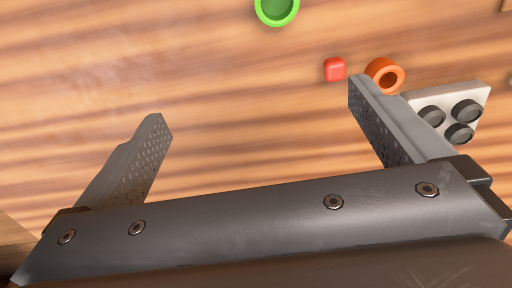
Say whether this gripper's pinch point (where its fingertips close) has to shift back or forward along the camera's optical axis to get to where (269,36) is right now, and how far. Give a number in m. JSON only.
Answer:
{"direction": "forward", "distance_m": 0.152}

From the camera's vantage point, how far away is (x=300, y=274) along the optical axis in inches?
1.85

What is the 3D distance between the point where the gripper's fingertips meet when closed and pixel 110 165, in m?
0.081

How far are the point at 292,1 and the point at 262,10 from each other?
3.3 cm

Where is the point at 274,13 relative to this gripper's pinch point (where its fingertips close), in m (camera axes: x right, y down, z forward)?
(0.023, -0.128, 0.135)

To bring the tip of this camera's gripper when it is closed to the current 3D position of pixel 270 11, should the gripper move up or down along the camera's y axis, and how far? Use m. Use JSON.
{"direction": "up", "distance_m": 0.130}

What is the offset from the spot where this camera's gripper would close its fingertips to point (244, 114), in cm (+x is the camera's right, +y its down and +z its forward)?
(-1.5, -2.3, 21.7)

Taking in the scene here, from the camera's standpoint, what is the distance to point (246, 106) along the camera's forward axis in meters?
0.360

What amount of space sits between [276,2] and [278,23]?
0.034 m

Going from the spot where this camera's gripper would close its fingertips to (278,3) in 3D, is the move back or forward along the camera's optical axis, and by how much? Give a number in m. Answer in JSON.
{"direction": "forward", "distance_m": 0.129}

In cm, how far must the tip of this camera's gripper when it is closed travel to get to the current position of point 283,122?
23.0

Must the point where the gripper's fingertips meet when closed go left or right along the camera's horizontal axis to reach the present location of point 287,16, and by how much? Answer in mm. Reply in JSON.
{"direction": "right", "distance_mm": 34}

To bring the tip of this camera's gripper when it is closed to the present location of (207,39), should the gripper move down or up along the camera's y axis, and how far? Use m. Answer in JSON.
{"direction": "up", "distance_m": 0.107}

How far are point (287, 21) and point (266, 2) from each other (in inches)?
1.54

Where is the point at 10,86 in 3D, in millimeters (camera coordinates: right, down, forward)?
(-337, -79, 343)

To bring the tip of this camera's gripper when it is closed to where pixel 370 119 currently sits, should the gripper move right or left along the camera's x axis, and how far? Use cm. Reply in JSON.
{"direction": "right", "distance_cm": 5.4}

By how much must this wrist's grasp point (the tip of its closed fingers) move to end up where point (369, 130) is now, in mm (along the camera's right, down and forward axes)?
(55, 15, -33)

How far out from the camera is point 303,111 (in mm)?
365

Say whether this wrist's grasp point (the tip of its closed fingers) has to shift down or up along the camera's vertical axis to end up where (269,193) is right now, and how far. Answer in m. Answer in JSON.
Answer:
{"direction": "down", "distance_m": 0.034}

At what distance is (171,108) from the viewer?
1.190 feet
